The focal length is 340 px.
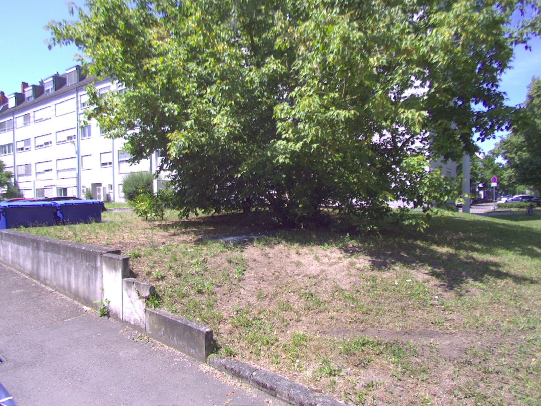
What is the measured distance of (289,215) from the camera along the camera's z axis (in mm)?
7285

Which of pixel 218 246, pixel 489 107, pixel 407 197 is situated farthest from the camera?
pixel 489 107

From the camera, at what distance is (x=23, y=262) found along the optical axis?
6185mm

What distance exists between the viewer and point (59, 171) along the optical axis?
36.3 meters

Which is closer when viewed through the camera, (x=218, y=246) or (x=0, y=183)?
(x=218, y=246)

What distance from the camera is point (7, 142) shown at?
141 ft

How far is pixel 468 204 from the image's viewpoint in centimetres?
519

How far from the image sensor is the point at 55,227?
8310 millimetres

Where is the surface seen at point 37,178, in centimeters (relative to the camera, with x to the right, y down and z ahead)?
(-2846, -296, 3916)

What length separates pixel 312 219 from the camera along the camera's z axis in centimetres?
713

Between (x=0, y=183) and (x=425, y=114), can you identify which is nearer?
(x=425, y=114)

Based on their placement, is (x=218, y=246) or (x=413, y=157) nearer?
(x=218, y=246)

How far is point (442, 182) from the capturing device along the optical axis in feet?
18.6

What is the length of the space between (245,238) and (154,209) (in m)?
3.18

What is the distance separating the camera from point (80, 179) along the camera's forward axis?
33.8 m

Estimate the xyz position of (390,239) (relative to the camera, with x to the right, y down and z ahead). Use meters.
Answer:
(2.07, 0.61, 6.02)

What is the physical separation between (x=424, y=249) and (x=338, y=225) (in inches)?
90.2

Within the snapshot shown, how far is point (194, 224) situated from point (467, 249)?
5.52m

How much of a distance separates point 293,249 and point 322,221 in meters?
2.38

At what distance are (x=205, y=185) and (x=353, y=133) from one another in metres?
3.73

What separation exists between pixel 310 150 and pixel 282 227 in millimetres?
2309

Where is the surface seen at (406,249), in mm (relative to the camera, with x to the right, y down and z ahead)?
(2034, 684, 5246)

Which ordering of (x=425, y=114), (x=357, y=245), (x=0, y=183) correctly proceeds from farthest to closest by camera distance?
(x=0, y=183), (x=357, y=245), (x=425, y=114)
